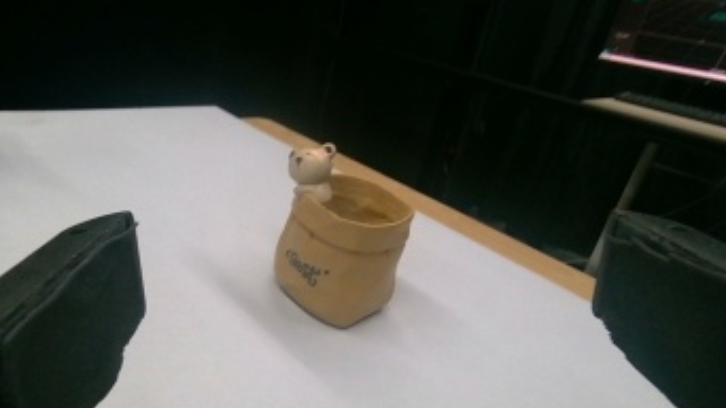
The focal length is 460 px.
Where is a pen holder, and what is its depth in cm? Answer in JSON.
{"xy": [344, 253], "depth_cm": 27.6}
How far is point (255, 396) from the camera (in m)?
0.237
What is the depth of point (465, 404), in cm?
25.9
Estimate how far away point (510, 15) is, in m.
1.590
